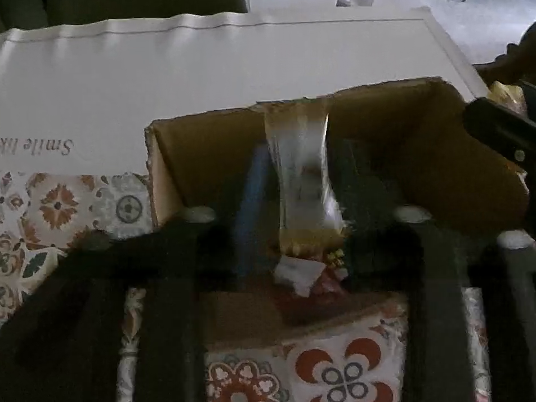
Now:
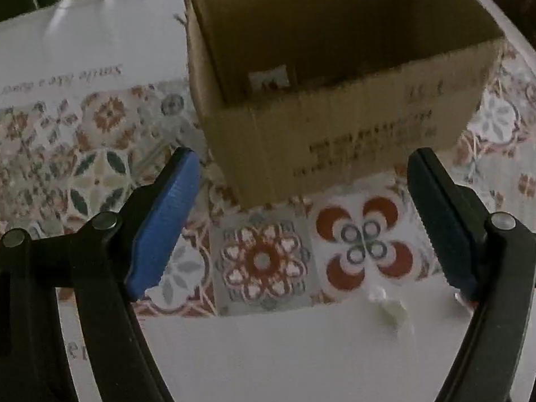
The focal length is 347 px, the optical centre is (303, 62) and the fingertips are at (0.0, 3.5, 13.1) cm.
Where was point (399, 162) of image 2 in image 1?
[386, 305]
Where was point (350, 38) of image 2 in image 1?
[342, 165]
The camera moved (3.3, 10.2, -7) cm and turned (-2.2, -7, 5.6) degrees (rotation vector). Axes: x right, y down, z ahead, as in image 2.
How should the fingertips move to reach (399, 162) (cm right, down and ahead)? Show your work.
Match in image 1: (386, 305)
Lens distortion: too large to triangulate
Depth by eye ~ 31.3 cm
Right of the camera ~ 9.2 cm
Down from the camera ~ 9.6 cm
From the fingertips = (right, down, depth) - fingertips = (9.2, 9.6, 31.3) - (0.0, 3.5, 13.1) = (9.2, 6.1, 18.2) cm
Would the fingertips close on that exact spot? no
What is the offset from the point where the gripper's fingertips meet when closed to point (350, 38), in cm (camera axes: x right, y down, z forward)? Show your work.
Match in image 1: (342, 165)
Lens distortion: small
Without the rotation = (342, 165) rotated by (2.2, 7, -5.6) degrees = (394, 146)
Disparity in y = 146 - 38 = 108 px
Pixels from centre = 146 - 62 = 84 px
Depth = (focal length * move down - pixels from centre * move ahead) / disparity = (347 * 10.2 - 84 * (-7)) / 108 = (3539.4 - (-588)) / 108 = 4127.4 / 108 = 38.2 cm
Right of the camera ~ 5.2 cm
Down from the camera ~ -2.8 cm
From the fingertips = (right, down, depth) - fingertips = (5.2, -2.8, 38.2) - (0.0, 3.5, 13.1) = (5.2, -6.3, 25.1) cm
Would the fingertips close on that exact spot? no
